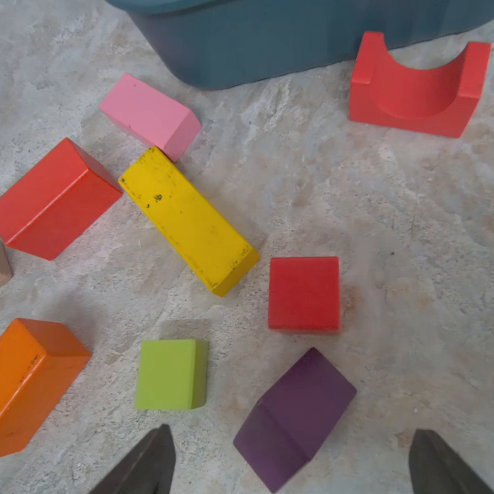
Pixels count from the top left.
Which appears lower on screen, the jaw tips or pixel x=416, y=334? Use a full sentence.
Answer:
The jaw tips are lower in the photo.
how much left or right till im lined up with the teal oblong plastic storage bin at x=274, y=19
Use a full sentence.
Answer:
Lining my fingers up with the teal oblong plastic storage bin takes a sideways move of 1.1 cm left.
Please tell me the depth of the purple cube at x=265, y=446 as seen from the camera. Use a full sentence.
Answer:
In this image, the depth of the purple cube at x=265, y=446 is roughly 13.3 cm.
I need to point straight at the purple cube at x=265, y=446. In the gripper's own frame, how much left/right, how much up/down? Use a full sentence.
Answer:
Aligning the claw with the purple cube at x=265, y=446 in gripper coordinates takes 1.2 cm left and 3.7 cm down.
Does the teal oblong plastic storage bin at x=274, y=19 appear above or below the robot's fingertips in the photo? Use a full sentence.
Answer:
In the photo, the teal oblong plastic storage bin at x=274, y=19 is above the robot's fingertips.
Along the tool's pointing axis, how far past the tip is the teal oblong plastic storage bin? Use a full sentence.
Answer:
The fingertips would draw level with the teal oblong plastic storage bin after a forward move of 13.1 cm.
